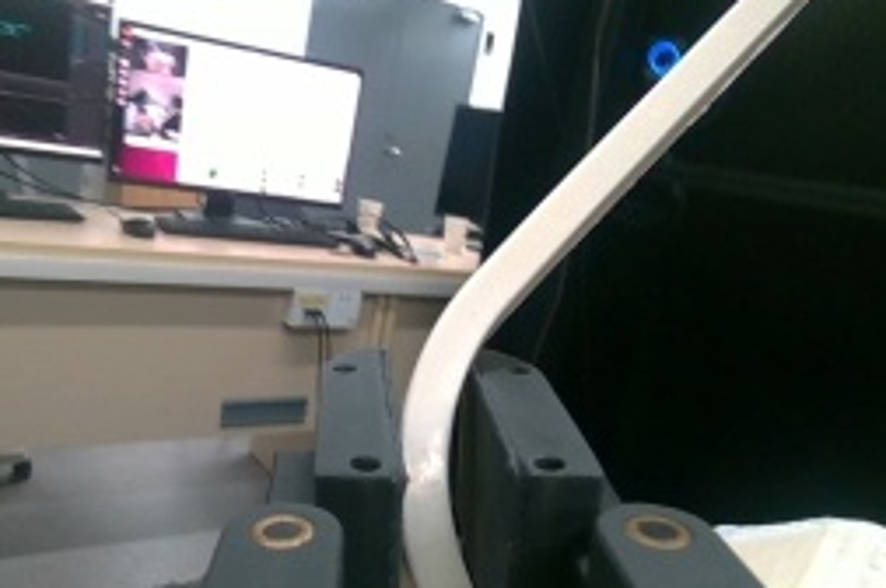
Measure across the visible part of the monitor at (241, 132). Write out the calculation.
Actual size ≈ 57.3 cm
Edge pixels: (117, 106), (350, 156)
Size in the image = √((350 - 117)² + (156 - 106)²) = 238 px
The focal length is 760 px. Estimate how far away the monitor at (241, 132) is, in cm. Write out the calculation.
Distance = focal length · actual size / size in the image = 760 · 57.3 / 238 = 183.0 cm
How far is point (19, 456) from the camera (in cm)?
193.2
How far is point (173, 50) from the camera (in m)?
1.668
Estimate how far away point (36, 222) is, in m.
1.507
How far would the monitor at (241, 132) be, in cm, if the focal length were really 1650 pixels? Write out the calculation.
Distance = focal length · actual size / size in the image = 1650 · 57.3 / 238 = 397.2 cm
